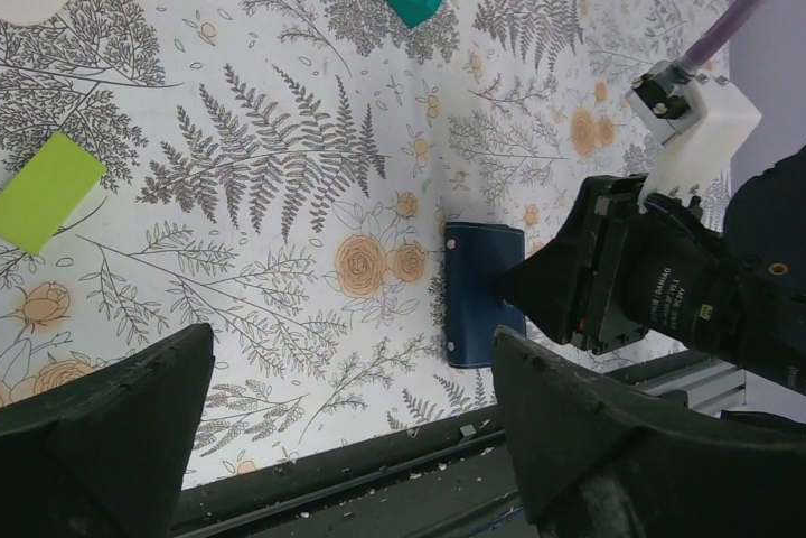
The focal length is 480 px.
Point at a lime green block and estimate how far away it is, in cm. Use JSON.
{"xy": [37, 201], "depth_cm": 20.1}
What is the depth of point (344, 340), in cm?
30.3
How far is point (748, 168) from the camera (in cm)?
66.2
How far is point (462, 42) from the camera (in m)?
0.364
